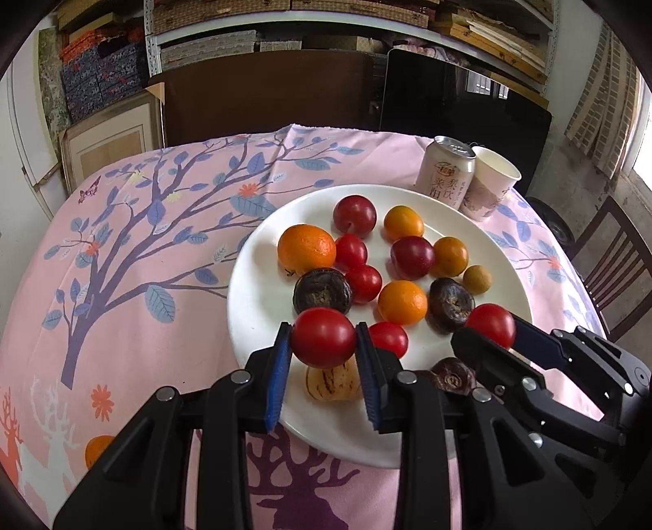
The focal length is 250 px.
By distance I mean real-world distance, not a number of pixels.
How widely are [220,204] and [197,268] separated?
97mm

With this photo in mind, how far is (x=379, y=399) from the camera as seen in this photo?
0.07 meters

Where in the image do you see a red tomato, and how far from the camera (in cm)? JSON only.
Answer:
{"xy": [323, 337], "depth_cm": 10.2}

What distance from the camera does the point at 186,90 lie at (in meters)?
0.68

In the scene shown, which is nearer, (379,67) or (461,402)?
(461,402)

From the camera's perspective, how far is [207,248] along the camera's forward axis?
0.23 metres

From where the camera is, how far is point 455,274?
20.4 centimetres

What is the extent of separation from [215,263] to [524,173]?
1.46m

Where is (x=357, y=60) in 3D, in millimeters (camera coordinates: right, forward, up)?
(128, 687, 773)

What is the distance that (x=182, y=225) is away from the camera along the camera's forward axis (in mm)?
251

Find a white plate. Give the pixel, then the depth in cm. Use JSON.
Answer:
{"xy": [253, 294], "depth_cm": 17.8}

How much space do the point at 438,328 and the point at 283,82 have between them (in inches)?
37.33

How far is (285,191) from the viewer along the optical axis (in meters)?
0.29

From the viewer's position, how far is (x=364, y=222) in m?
0.22

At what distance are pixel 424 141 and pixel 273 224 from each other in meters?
0.39

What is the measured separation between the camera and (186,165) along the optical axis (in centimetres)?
32.2

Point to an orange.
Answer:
(97, 448)

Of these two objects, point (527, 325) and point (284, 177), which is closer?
point (527, 325)

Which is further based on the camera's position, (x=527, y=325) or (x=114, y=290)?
(x=114, y=290)

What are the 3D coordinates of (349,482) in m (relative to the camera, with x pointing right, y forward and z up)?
(0.017, 0.118, -0.138)
